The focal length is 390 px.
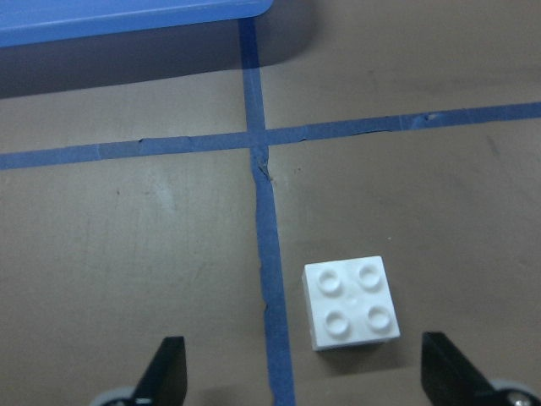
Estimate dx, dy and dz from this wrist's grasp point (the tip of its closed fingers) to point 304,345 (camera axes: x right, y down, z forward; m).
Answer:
(0.002, 0.002, 0.005)

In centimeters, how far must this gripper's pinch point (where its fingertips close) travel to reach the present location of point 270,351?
1.4

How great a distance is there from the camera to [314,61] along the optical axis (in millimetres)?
228

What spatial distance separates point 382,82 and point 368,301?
0.128 meters

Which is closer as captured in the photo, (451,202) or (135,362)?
(135,362)

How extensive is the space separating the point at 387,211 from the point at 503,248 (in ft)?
0.176

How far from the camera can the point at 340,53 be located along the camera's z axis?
230 mm

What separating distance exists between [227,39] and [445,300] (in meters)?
0.185

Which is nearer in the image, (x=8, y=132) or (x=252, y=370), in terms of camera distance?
(x=252, y=370)

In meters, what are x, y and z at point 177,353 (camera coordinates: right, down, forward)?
(-0.033, 0.052, 0.136)

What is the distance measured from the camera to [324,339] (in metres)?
0.148

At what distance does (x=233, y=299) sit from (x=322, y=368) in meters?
0.047

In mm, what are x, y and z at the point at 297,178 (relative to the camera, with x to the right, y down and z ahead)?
(13, -12, 197)

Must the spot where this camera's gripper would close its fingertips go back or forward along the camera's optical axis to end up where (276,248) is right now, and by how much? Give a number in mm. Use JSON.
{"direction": "forward", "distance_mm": 23}

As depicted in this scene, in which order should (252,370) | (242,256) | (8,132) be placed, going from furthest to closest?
(8,132) → (242,256) → (252,370)

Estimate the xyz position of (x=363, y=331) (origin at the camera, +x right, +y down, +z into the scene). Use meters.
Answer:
(0.035, 0.049, 0.149)

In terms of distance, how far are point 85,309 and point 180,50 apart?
153 mm

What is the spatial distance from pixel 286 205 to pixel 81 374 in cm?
11.5

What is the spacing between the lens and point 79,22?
0.206m

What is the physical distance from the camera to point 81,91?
8.82 inches

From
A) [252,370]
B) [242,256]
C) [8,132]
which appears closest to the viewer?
[252,370]

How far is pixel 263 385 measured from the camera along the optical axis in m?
0.159

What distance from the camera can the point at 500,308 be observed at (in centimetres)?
16.8

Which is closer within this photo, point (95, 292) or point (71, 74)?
point (95, 292)

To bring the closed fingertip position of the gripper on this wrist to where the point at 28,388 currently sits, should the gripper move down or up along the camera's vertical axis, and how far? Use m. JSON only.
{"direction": "down", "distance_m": 0.019}

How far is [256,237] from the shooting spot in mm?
185

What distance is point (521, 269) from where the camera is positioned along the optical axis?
174mm
